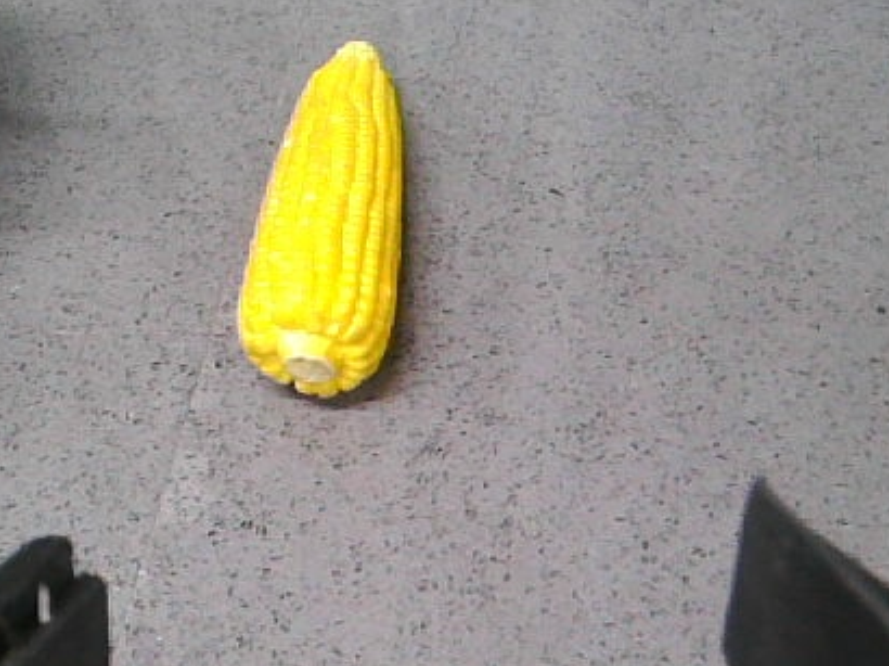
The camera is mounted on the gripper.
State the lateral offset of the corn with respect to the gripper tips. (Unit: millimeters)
I'd say 25 mm to the left.

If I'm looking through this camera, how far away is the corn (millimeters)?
Estimated at 354 mm.

